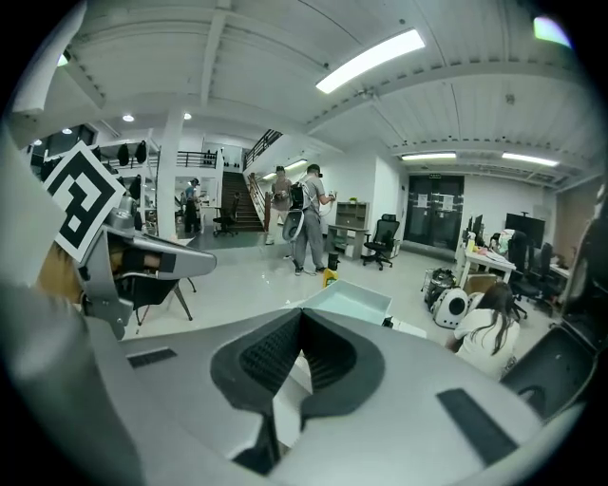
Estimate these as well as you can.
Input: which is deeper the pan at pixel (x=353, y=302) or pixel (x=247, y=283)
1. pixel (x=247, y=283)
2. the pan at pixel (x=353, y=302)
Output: 1. pixel (x=247, y=283)
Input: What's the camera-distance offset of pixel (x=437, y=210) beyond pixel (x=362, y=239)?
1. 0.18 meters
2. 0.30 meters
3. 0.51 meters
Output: 3. 0.51 meters
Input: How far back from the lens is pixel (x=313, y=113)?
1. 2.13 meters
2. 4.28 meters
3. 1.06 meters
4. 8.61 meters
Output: 1. 2.13 meters
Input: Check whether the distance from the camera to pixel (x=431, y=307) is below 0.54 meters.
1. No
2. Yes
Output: 1. No
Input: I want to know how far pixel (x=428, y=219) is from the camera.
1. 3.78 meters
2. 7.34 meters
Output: 1. 3.78 meters
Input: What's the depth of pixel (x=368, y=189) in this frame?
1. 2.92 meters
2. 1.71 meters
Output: 1. 2.92 meters
